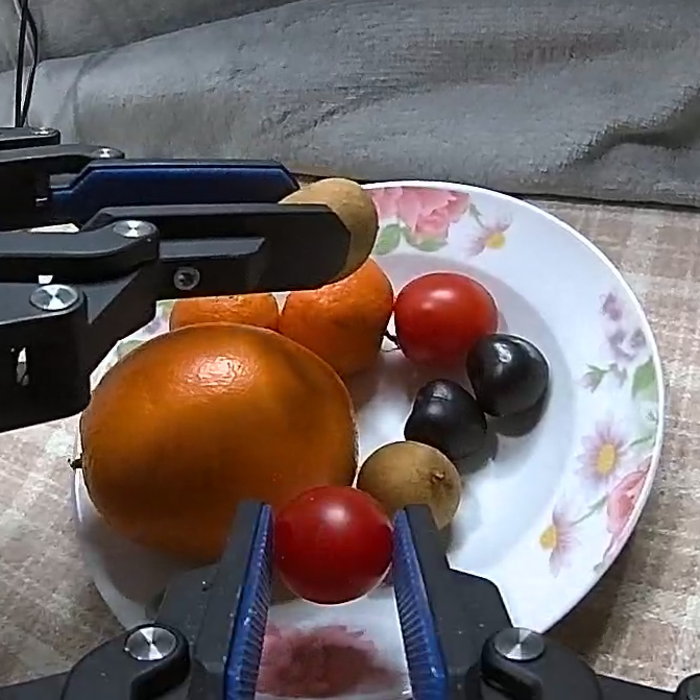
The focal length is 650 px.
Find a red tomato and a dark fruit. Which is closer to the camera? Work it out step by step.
Red tomato: pixel (333, 540), depth: about 12.0 cm
Dark fruit: pixel (507, 371), depth: about 17.7 cm
Compare the depths: 12.0 < 17.7
Closer to the camera: red tomato
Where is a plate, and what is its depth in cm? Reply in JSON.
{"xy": [548, 512], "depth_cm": 15.5}
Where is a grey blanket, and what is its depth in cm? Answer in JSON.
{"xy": [600, 93], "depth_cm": 22.2}
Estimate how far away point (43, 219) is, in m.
0.146
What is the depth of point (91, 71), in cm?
33.0
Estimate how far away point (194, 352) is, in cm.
15.8
